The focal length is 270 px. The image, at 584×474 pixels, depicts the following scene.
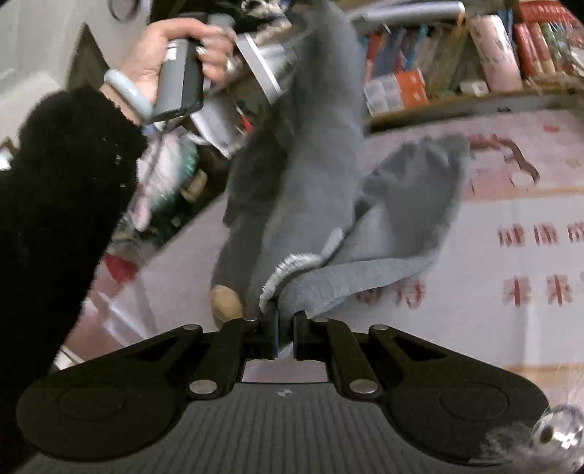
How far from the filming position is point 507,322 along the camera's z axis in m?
0.13

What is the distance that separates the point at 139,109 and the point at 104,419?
20.7cm

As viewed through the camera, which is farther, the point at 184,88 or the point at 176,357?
the point at 184,88

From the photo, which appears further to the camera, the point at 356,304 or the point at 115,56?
the point at 115,56

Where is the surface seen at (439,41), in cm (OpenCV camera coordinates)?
(35.1, -45.2, 40.6)

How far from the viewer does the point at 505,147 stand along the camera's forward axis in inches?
10.84

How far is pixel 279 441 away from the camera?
40 millimetres

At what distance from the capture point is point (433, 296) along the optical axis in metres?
0.18

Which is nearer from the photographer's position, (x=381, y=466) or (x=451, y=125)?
(x=381, y=466)

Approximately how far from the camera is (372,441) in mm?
38

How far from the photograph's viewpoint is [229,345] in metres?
0.07

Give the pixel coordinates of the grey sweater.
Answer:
[314, 171]

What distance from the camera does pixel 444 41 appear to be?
0.40 m

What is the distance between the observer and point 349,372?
6.1 centimetres

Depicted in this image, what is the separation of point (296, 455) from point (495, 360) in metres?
0.15

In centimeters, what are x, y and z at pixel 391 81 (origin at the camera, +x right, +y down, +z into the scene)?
(24.3, -35.8, 49.2)

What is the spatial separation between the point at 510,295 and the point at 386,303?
0.10m

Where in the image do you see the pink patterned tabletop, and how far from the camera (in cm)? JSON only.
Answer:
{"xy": [511, 204], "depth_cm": 19.9}

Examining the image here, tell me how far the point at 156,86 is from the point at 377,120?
0.54 metres
